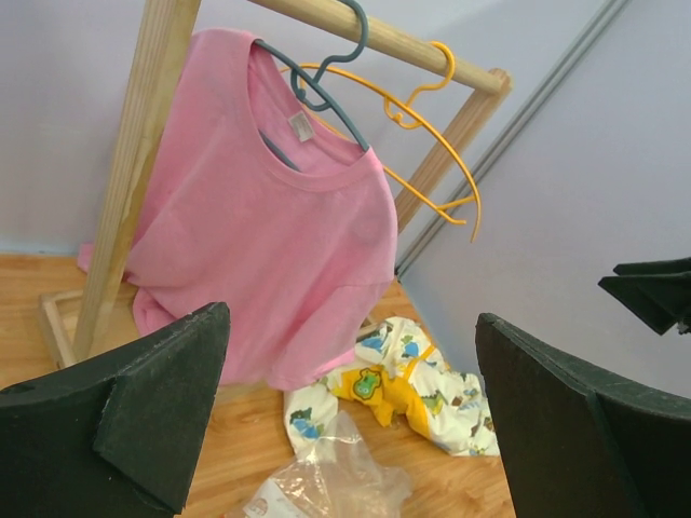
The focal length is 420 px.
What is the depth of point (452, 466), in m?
0.820
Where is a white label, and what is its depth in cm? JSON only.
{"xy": [300, 124], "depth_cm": 47.6}
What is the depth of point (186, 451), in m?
0.113
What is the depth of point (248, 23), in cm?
57.8
